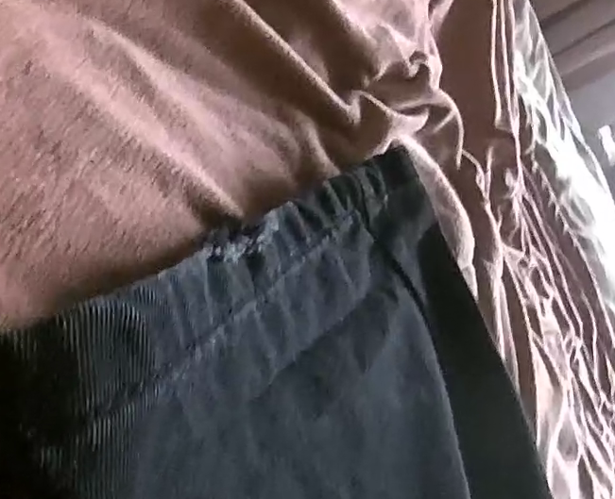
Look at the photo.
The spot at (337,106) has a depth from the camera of 9.9 in.
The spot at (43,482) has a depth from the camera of 3.1 in.
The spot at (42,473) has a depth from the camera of 3.1 in.
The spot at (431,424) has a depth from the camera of 8.0 in.
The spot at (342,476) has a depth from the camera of 6.0 in.
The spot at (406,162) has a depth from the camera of 10.7 in.
